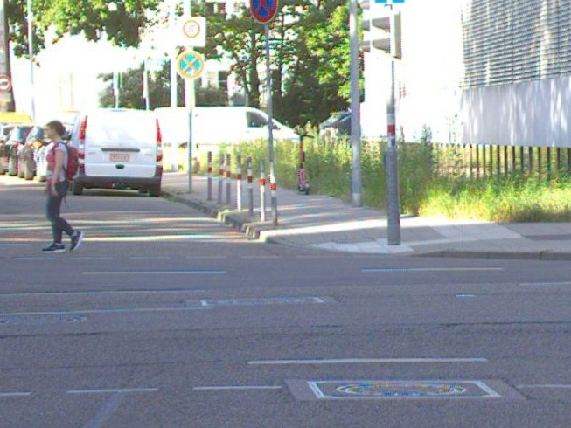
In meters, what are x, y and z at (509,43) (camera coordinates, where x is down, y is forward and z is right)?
(-3.52, 61.76, 4.62)

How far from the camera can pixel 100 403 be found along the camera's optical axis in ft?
53.7

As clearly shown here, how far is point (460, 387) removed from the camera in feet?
55.9

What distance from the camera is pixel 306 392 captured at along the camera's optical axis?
54.6 ft

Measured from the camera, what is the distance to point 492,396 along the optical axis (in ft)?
53.9

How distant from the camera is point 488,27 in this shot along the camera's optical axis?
6558cm

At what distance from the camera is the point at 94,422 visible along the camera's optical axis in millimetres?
15295

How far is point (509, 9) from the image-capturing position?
6165cm

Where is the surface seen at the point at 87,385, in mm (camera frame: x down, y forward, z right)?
(983, 17439, -1141)

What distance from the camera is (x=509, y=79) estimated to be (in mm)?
62245

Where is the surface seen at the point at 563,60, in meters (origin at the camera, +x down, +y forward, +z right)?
(-2.73, 53.47, 4.98)

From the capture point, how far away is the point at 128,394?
16789 mm
